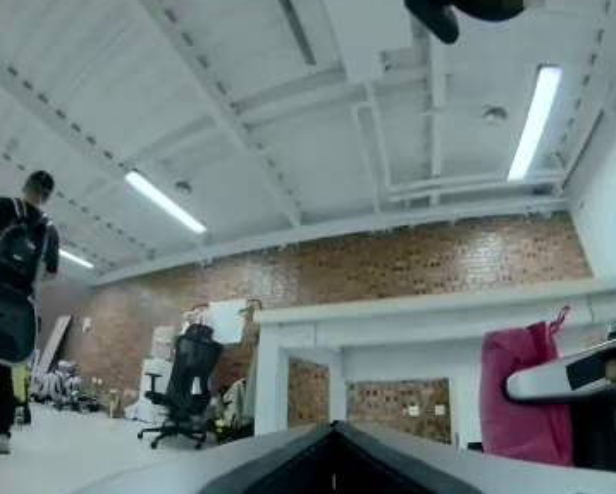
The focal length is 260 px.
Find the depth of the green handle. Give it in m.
not in frame

At which pixel can you see the pink cloth, and how far away, in m?
<523, 431>, 0.14 m

